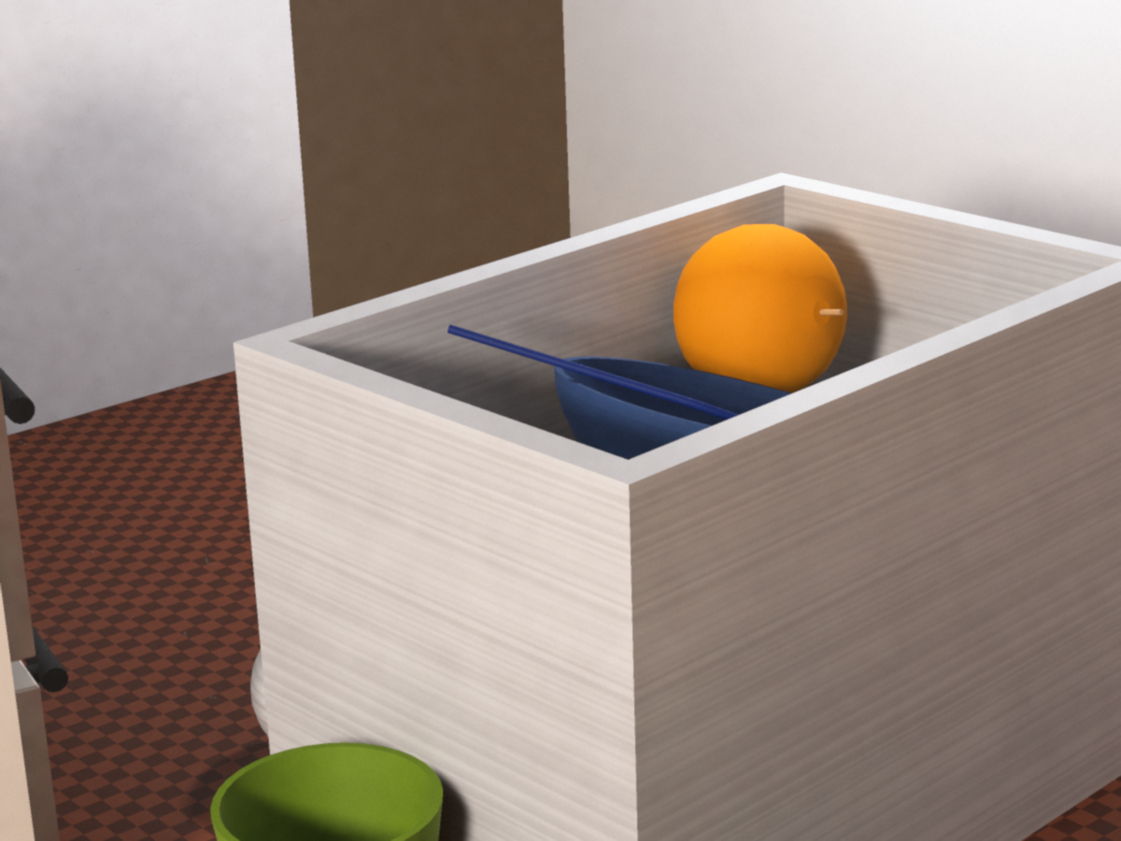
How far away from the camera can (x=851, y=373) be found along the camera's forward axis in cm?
78.0

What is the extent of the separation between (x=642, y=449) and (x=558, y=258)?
12.4 centimetres

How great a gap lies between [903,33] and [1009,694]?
0.573 meters

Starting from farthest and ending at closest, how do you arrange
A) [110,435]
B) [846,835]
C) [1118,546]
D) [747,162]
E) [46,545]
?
[747,162], [110,435], [46,545], [1118,546], [846,835]

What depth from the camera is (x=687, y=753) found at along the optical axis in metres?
0.747

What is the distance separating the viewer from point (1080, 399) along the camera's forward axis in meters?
0.863

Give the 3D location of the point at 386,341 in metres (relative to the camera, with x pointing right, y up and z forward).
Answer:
(-0.065, 0.030, 0.864)

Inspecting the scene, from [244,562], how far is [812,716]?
18.39 inches

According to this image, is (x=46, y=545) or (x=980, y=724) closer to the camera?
(x=980, y=724)

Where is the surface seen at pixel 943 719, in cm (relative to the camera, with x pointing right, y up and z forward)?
(14.2, -11.0, 85.0)

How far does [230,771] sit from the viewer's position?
984mm

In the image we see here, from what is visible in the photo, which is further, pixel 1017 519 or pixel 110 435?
pixel 110 435

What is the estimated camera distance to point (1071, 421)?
862 millimetres

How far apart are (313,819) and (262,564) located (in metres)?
0.096

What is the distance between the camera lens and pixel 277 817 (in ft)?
2.708

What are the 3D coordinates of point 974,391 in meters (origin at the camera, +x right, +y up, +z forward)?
(0.146, 0.010, 0.813)

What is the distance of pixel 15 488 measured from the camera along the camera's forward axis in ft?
4.229

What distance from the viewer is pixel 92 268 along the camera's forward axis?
54.10 inches

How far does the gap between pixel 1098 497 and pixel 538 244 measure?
2707mm

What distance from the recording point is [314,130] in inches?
132.04

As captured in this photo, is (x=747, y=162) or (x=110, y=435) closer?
(x=110, y=435)

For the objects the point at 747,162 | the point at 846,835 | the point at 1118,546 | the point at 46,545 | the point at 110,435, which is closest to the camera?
the point at 846,835

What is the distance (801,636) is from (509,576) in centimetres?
10.3
